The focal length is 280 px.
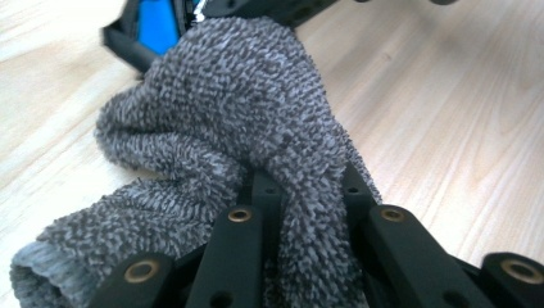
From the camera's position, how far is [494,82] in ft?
0.578

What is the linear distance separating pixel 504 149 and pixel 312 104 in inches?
6.00

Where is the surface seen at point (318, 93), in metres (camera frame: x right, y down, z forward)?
(0.013, -0.017, 0.078)

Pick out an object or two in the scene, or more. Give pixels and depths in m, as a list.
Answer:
- sock [244,128]: 0.078 m

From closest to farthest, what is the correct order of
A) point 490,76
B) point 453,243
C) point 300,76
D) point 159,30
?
point 300,76, point 159,30, point 453,243, point 490,76

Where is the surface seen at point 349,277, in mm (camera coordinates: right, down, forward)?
(18, 28, 64)

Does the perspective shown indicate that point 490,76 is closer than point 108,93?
No

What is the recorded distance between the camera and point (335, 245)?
0.212 ft

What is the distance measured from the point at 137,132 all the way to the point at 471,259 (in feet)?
0.521

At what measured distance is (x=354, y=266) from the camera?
0.066 m

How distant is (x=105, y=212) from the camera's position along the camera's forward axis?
0.262ft

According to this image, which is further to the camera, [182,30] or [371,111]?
[371,111]

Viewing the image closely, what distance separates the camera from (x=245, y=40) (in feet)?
0.247

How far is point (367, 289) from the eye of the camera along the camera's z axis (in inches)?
2.55

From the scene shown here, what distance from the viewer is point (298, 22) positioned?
3.34 inches

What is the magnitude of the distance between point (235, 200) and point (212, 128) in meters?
0.023

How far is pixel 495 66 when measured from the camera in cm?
18.1
